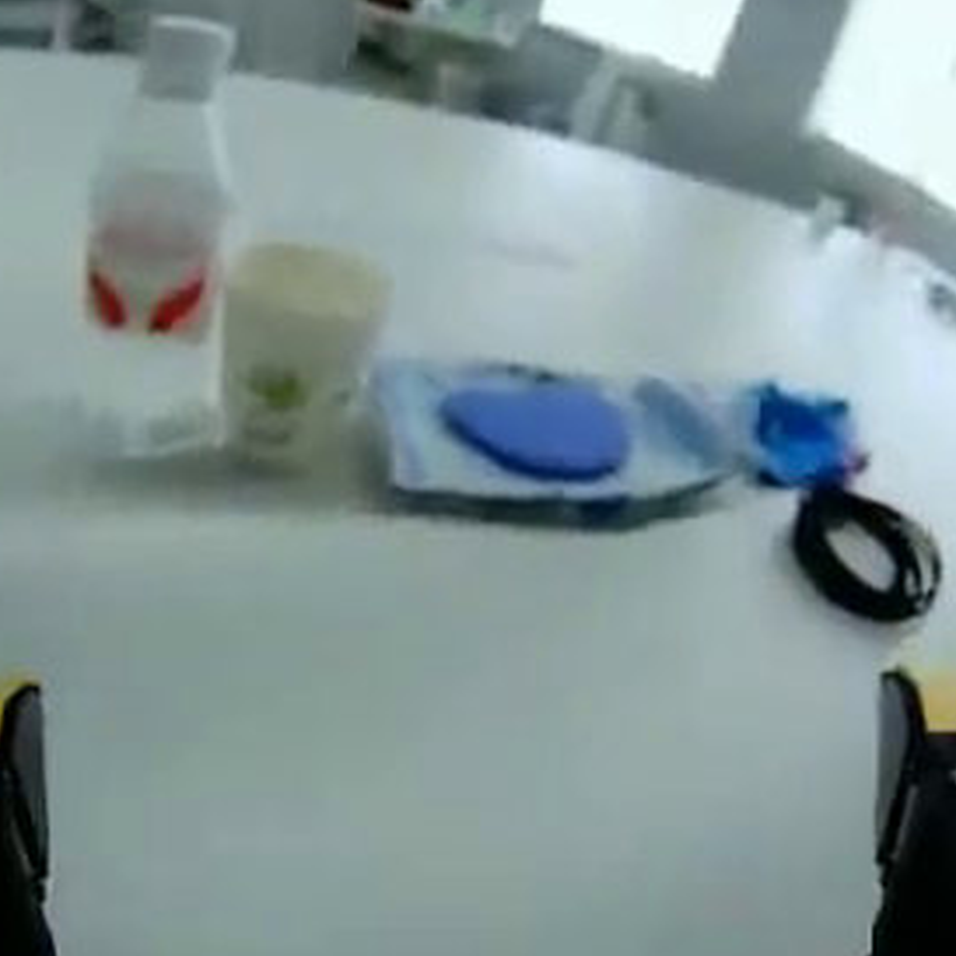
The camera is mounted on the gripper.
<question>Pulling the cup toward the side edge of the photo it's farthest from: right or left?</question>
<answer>right</answer>
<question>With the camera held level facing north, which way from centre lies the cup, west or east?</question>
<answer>west</answer>
